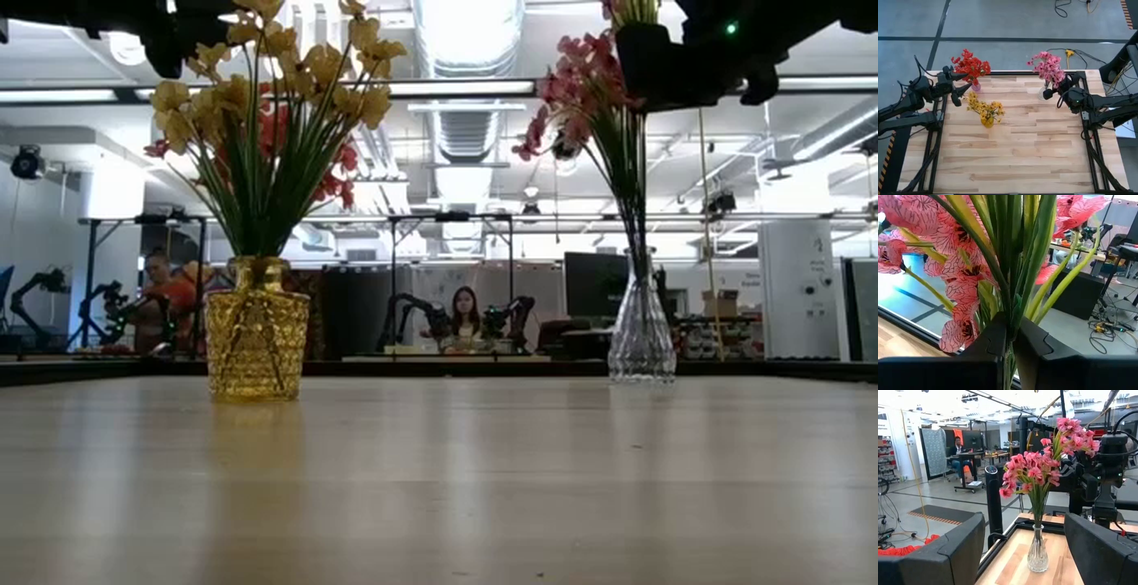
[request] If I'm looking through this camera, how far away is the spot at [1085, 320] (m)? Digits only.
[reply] 2.53
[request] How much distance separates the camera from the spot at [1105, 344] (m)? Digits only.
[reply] 2.13
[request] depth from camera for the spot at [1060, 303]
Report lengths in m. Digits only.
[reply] 2.59
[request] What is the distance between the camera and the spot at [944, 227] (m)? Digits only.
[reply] 0.11
